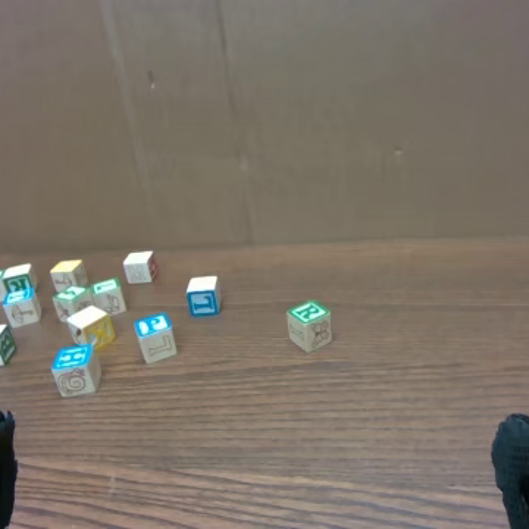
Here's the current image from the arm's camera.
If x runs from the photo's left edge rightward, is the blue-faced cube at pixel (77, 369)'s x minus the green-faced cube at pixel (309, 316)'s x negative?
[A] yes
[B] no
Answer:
[A]
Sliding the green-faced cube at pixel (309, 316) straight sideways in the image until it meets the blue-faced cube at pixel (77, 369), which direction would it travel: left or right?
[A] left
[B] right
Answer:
[A]
